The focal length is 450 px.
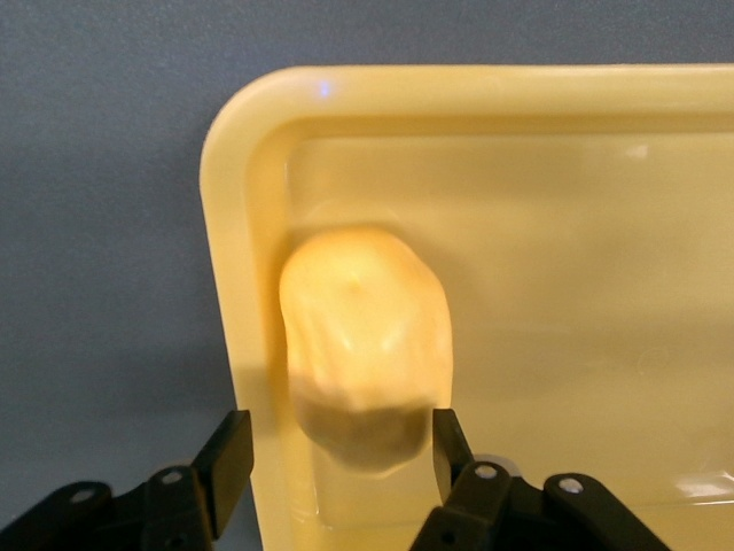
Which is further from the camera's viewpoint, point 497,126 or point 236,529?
point 236,529

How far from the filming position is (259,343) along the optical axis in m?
0.172

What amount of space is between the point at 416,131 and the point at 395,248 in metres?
0.044

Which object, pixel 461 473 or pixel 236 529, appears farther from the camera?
pixel 236 529

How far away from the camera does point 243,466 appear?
147mm

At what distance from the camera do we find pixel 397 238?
0.182 metres

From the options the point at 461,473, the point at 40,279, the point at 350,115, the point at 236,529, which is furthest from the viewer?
the point at 236,529

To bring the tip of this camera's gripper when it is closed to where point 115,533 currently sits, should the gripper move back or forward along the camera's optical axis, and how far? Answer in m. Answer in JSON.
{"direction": "back", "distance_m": 0.063}

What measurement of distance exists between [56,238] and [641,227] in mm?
242

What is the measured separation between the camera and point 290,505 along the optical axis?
0.215 m

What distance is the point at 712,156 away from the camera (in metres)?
0.177

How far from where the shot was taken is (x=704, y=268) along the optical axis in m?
0.198

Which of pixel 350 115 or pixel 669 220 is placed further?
pixel 669 220

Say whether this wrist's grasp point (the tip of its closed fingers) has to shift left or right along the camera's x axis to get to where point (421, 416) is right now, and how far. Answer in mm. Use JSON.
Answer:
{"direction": "right", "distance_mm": 31}

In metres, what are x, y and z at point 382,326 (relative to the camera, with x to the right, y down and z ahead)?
(0.004, 0.016, 0.157)

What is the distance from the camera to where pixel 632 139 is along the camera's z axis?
17.1 cm

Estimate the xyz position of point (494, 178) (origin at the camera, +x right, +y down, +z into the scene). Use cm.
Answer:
(4.9, -4.0, 17.5)

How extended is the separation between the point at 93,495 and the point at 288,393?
0.095 m

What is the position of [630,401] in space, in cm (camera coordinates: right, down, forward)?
(13.4, 6.3, 22.8)

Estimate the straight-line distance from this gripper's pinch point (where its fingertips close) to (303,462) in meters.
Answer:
0.067

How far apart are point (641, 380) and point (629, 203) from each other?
3.79 inches

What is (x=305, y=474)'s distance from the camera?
0.225 meters

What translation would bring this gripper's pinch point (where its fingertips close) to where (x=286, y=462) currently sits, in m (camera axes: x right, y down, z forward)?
(-0.029, 0.021, 0.040)

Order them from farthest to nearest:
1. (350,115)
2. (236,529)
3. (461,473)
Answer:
(236,529), (350,115), (461,473)

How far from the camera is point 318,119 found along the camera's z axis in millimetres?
148

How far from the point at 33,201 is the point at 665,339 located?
283 millimetres

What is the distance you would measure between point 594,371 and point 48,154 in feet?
0.833
